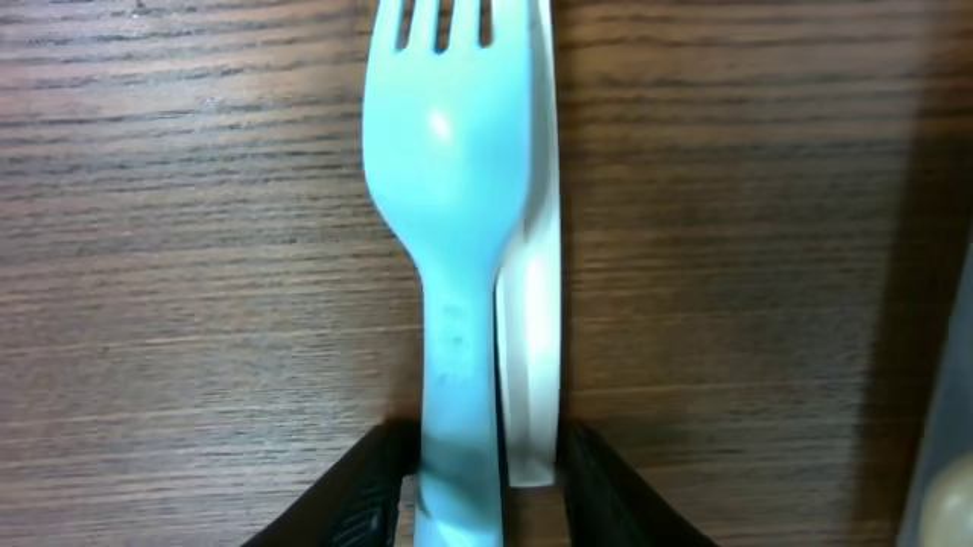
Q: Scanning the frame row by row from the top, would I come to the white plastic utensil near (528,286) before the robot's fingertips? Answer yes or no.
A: yes
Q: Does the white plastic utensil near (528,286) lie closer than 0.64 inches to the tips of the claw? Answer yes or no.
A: no
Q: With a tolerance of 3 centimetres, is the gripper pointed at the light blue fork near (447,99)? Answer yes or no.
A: no
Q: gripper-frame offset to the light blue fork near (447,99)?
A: left: 0.2 inches, up: 2.5 inches, forward: 0.2 inches
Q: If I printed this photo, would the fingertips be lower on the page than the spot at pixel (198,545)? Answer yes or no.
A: no
